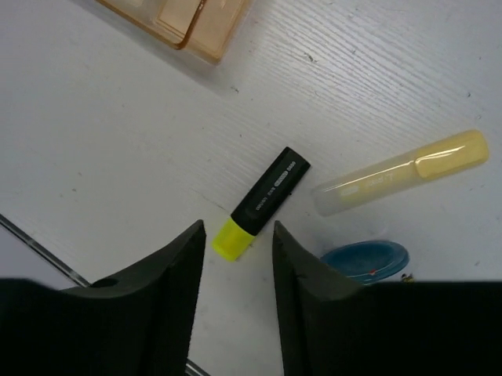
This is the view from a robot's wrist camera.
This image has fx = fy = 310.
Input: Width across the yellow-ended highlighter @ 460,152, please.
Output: I'd say 0.024m.
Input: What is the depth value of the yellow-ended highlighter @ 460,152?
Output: The yellow-ended highlighter @ 460,152 sits about 0.202m away.
